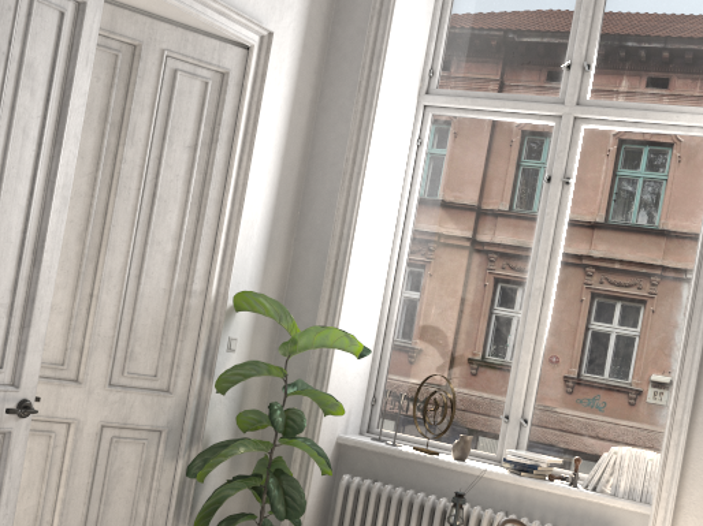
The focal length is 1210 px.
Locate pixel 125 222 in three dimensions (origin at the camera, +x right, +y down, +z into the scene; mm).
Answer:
(-1057, -190, 5676)

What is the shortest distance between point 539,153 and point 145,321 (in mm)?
2314

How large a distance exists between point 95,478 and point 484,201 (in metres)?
2.57

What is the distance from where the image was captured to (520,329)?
6482 mm

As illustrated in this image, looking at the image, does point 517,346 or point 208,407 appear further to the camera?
point 517,346

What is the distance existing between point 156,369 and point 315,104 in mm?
1749

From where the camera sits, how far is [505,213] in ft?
21.7

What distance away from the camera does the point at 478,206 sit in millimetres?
6703

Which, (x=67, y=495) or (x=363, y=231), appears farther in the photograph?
(x=363, y=231)

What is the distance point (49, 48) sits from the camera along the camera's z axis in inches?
192

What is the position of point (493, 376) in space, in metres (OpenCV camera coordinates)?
(0.77, 0.62, 6.54)

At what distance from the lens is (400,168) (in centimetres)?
682

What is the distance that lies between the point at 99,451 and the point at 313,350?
1.32 meters

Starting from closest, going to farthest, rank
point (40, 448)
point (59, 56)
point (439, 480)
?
point (59, 56), point (40, 448), point (439, 480)

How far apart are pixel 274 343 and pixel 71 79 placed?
6.97ft

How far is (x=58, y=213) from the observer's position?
4998 millimetres

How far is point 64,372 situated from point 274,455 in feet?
4.67

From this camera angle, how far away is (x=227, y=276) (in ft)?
19.8

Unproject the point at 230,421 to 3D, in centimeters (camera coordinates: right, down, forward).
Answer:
(-63, 83, 630)

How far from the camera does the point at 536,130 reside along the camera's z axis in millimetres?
6602

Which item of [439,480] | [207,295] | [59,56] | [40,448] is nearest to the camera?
[59,56]

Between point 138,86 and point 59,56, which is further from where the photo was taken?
point 138,86

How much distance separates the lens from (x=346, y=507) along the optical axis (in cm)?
638
